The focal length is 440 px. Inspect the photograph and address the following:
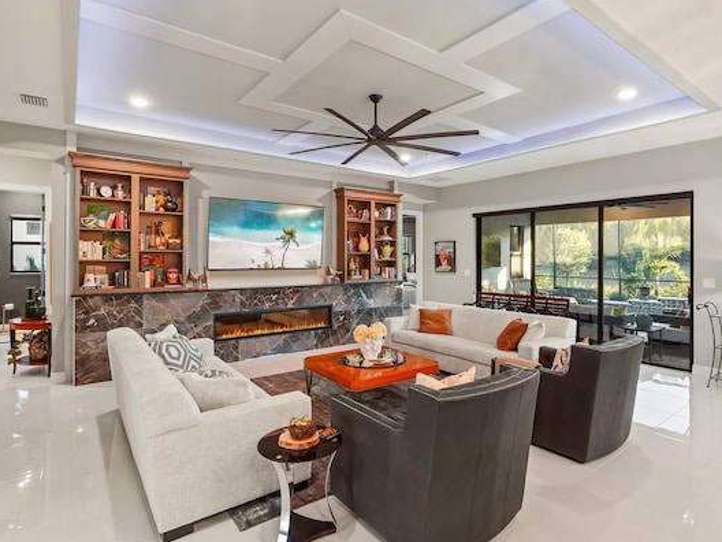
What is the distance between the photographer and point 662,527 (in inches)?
90.7

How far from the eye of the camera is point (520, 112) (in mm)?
5004

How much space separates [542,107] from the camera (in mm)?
4813

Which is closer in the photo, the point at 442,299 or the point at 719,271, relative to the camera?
the point at 719,271

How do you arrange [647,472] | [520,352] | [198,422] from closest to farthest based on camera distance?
[198,422], [647,472], [520,352]

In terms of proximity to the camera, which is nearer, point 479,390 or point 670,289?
point 479,390

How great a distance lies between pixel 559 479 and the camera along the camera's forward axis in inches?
112

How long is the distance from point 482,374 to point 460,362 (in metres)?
0.37

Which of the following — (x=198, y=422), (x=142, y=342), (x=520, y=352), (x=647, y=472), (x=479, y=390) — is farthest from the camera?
(x=520, y=352)

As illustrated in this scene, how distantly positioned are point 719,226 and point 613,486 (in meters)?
4.17

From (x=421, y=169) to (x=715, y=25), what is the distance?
5.32 meters

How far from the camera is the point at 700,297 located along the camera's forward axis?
5.31 meters

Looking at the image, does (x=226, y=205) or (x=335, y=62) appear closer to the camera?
(x=335, y=62)

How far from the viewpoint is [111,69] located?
4.05 metres

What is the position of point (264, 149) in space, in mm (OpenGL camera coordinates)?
(-1395, 1774, -6444)

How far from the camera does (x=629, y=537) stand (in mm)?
2237

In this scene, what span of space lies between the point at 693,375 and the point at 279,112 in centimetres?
605

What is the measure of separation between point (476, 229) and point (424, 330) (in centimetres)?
309

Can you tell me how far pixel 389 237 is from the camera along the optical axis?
7.91m

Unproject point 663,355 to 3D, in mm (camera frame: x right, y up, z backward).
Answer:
(4250, -1177, -5859)

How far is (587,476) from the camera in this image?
9.43 feet

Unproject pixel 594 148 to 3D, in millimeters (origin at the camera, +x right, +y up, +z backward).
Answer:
(3169, 1662, -5702)

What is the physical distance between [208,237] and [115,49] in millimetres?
2913
